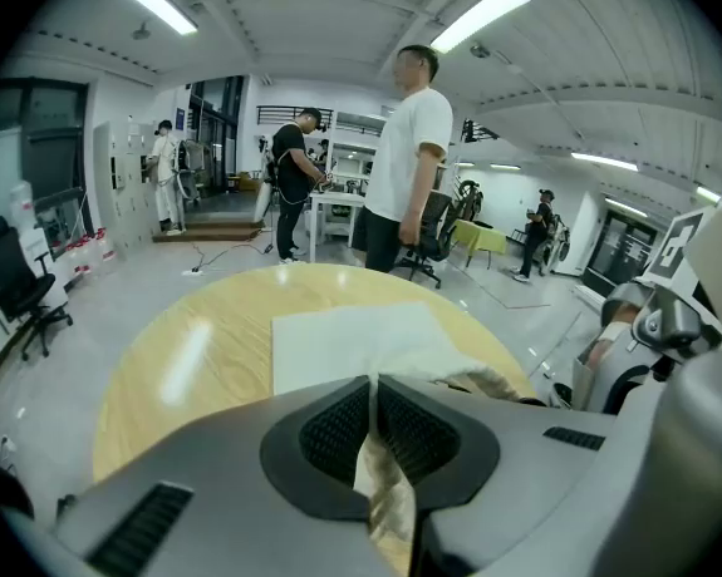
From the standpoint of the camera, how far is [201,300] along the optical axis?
0.29 metres

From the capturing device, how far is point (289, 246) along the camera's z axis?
79.16 inches

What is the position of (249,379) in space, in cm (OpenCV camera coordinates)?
(-13.7, 11.1, 20.2)

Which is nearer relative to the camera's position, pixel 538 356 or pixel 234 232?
pixel 538 356

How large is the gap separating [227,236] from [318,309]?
3043 millimetres

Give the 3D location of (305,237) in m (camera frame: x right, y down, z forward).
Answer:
(-0.916, -0.840, 3.030)

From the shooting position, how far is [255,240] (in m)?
2.67

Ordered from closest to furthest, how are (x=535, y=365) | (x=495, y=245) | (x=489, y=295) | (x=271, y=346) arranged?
(x=271, y=346)
(x=535, y=365)
(x=489, y=295)
(x=495, y=245)

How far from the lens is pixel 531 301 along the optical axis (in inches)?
88.58

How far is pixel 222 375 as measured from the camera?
0.20 meters

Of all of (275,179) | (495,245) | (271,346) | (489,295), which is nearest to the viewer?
(271,346)

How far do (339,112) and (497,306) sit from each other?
3.32 metres

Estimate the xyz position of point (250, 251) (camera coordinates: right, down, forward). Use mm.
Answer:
(-1464, -486, 2308)

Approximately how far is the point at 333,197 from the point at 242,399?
6.409 feet

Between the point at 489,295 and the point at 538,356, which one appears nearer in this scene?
the point at 538,356

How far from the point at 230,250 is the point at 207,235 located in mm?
692

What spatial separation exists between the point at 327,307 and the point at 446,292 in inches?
81.39

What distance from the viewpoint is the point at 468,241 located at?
2.85m

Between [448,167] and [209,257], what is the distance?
13.397ft

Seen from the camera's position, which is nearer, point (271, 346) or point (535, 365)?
point (271, 346)

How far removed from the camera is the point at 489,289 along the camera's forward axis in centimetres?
238.4

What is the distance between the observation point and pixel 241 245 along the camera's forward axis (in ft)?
8.04

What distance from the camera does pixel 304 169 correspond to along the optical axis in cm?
154.9
